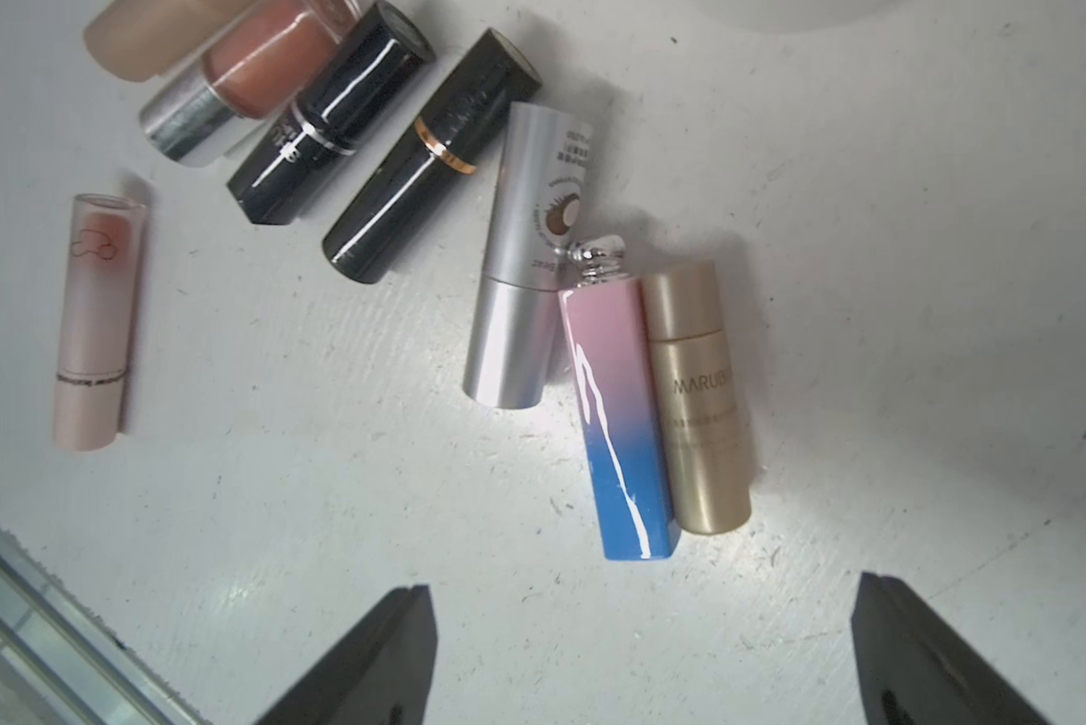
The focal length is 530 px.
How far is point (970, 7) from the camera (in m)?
0.12
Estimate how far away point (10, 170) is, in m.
0.22
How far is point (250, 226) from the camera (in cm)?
19.1
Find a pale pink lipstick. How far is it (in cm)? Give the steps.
Location: (98, 323)
Edge pixels: (86, 450), (112, 196)
Apparent size = √((112 - 86)² + (450 - 196)²) = 255 px
Actual size ≈ 9.2 cm
Depth = focal length × actual size / apparent size = 530 × 9.2 / 255 = 19.1 cm
